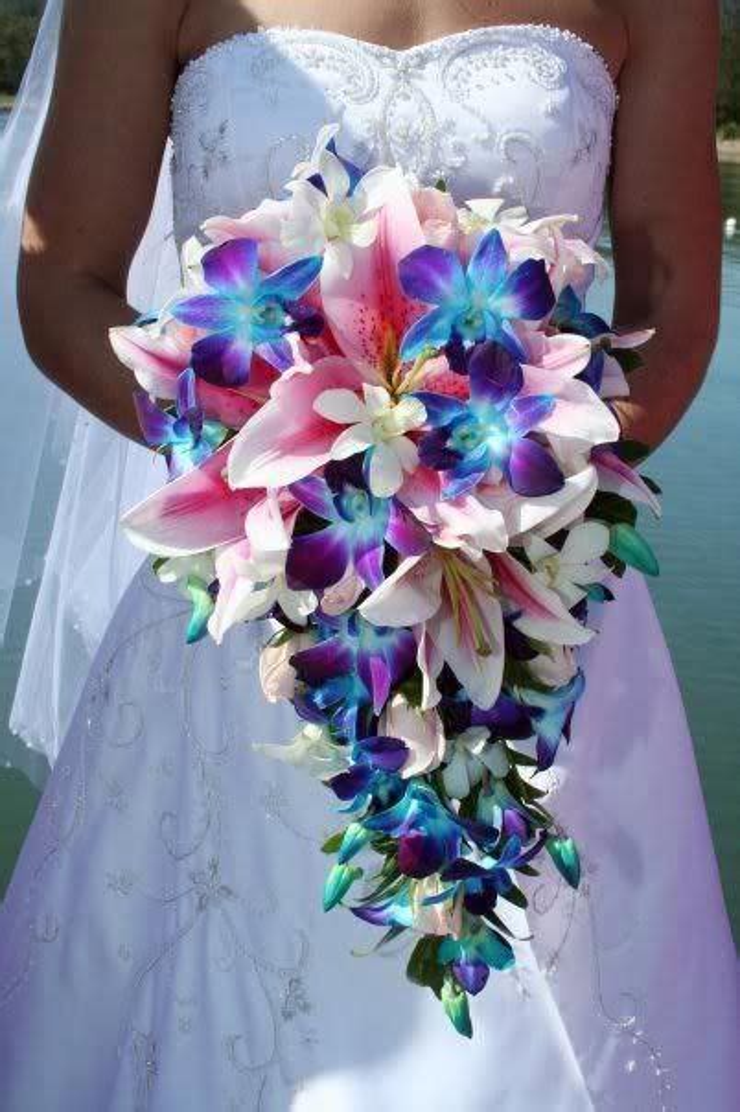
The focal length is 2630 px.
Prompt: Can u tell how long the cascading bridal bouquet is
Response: Probably 0.49 meters.

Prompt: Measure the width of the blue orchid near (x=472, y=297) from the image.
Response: 0.08 meters or so.

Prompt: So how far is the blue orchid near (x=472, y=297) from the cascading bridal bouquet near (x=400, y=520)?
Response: I'd say 0.12 meters.

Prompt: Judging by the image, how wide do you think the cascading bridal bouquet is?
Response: Around 0.27 meters across.

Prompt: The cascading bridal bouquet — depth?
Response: Around 1.38 meters.

